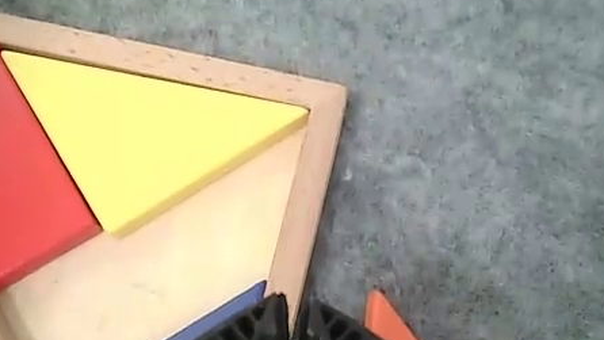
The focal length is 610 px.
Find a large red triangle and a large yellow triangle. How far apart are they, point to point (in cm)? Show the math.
Large red triangle: pixel (4, 207), depth ≈ 17.9 cm
Large yellow triangle: pixel (140, 142), depth ≈ 18.5 cm
Difference across the image ≈ 4.2 cm
Depth difference = 18.5 − 17.9 = 0.6 cm
Straight-line distance = √(difference across the image² + depth difference²) = √(4.2² + 0.6²) = 4.2 cm
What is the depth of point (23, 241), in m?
0.177
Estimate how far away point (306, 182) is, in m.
0.184
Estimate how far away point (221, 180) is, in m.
0.191
